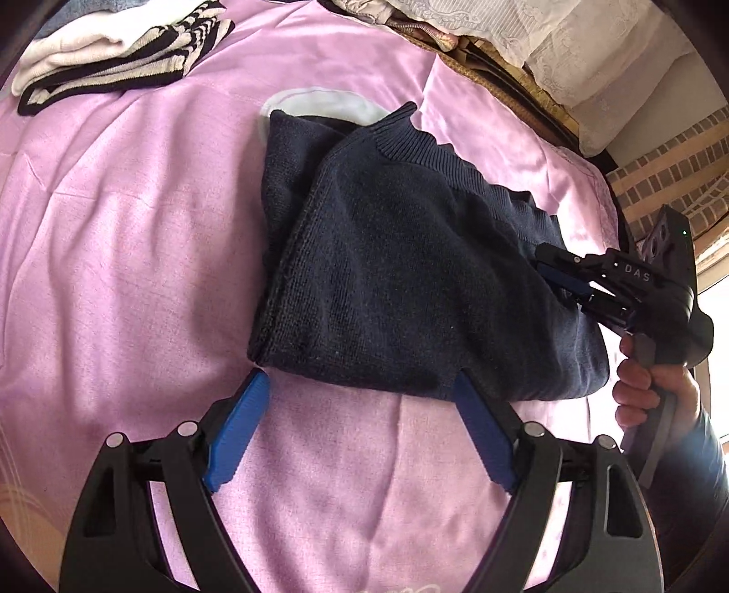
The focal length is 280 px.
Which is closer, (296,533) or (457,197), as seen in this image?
(296,533)

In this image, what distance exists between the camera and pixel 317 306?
10.7cm

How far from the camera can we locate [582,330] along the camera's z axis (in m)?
0.23

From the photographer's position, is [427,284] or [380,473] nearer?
[380,473]

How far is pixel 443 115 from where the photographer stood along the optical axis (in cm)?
30.2

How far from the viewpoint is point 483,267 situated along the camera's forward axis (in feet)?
0.53

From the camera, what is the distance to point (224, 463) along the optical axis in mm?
66

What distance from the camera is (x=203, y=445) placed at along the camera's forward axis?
6.4cm

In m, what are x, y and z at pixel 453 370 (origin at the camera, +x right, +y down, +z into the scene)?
(0.048, 0.037, 0.139)

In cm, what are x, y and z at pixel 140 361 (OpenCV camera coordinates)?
(-9.4, 2.6, 8.9)

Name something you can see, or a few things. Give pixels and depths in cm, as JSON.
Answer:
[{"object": "pink sheet", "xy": [137, 256], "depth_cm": 10.2}]

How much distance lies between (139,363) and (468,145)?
37.9 cm

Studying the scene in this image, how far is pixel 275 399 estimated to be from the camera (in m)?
0.11

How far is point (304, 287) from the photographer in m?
0.11

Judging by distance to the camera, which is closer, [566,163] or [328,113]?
[328,113]

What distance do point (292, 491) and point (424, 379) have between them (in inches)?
3.20

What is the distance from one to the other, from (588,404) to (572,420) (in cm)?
5.2

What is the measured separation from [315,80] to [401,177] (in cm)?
16.8
